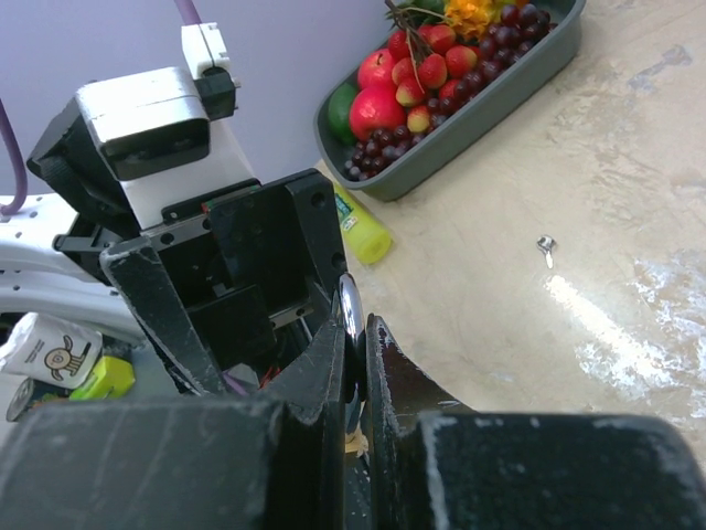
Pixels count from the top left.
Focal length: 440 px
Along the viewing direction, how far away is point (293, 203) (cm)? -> 20.2 centimeters
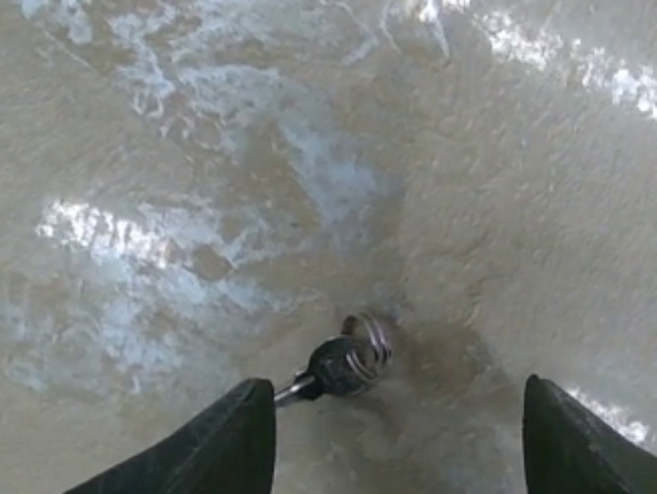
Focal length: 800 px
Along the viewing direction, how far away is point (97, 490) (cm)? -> 9.3 centimeters
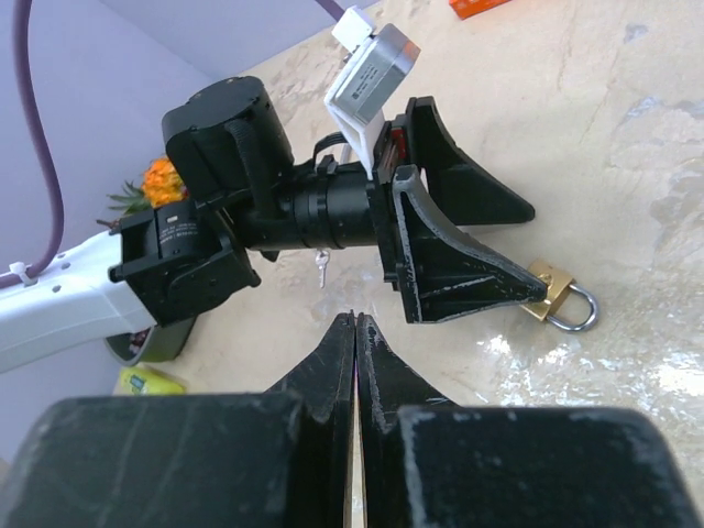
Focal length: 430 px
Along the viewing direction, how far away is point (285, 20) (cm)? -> 68.8 centimeters
